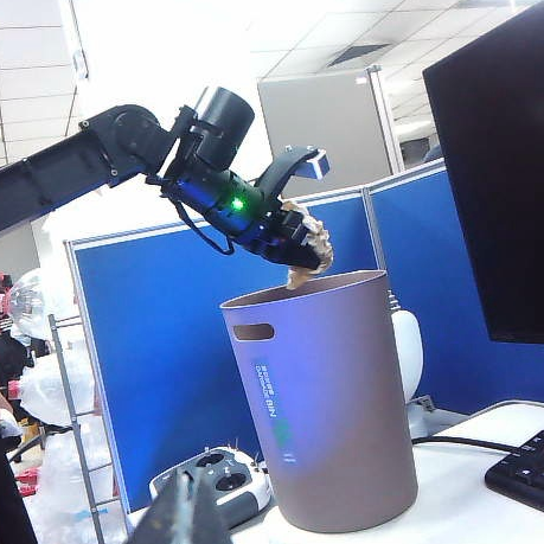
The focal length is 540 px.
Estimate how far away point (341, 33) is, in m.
4.159
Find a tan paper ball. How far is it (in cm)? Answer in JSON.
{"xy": [326, 255], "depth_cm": 60.5}
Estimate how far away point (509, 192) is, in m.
0.617
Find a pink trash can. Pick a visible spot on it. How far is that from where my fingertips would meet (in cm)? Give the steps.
Where the fingertips would meet: at (187, 475), depth ≈ 9.6 cm
Pink trash can: at (322, 398), depth ≈ 55.5 cm
Ahead = object depth - fingertip depth = 55.5 - 9.6 = 45.9 cm
Right of the fingertips ≈ 9.6 cm
Down from the fingertips ≈ 9.9 cm
Total distance = √(ahead² + right² + down²) = √(45.9² + 9.6² + 9.9²) = 47.9 cm
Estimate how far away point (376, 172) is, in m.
2.372
